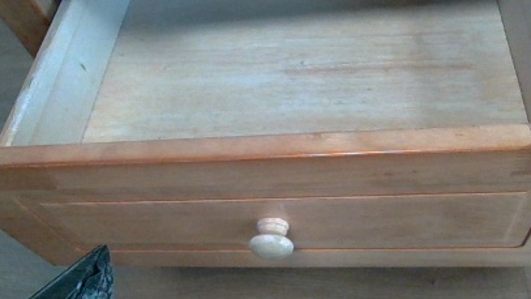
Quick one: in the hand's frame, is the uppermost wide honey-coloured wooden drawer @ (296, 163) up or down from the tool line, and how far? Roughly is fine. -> 0.06 m down.
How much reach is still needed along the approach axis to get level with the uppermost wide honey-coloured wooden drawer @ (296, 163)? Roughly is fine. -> Roughly 0.13 m.
